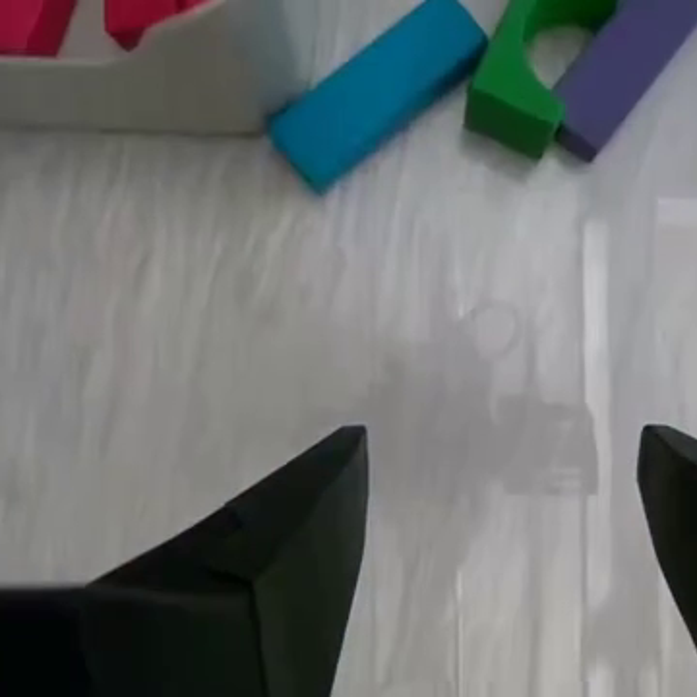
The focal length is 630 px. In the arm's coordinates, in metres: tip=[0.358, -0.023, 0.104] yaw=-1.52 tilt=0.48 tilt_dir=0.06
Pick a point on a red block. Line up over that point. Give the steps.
Red block: pixel (0, 35)
Where the gripper would land: (476, 439)
Offset right in the image ≈ -0.152 m
Offset up in the image ≈ 0.128 m
Image right, in the arm's axes = (cos(yaw), sin(yaw)) = (cos(-1.52), sin(-1.52)) = (0.051, -0.999)
Image up, in the arm's axes = (-sin(yaw), cos(yaw)) = (0.999, 0.051)
Move = offset right · image right + offset up · image up = -0.152 · (0.051, -0.999) + 0.128 · (0.999, 0.051) = (0.120, 0.158) m
Goal = tip + move = (0.358, -0.023) + (0.120, 0.158) = (0.478, 0.135) m
Distance to move = √(0.120² + 0.158²) = 0.198 m
Already lined up (within 0.02 m)? 0.198 ≥ 0.02, so no
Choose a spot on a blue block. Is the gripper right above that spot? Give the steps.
Blue block: pixel (417, 60)
Where the gripper would land: (476, 439)
Offset right in the image ≈ -0.020 m
Offset up in the image ≈ 0.121 m
Image right, in the arm's axes = (cos(yaw), sin(yaw)) = (cos(-1.52), sin(-1.52)) = (0.051, -0.999)
Image up, in the arm's axes = (-sin(yaw), cos(yaw)) = (0.999, 0.051)
Move = offset right · image right + offset up · image up = -0.020 · (0.051, -0.999) + 0.121 · (0.999, 0.051) = (0.120, 0.026) m
Goal = tip + move = (0.358, -0.023) + (0.120, 0.026) = (0.478, 0.003) m
Distance to move = √(0.120² + 0.026²) = 0.123 m
Lined up (within 0.02 m)? 0.123 ≥ 0.02, so no
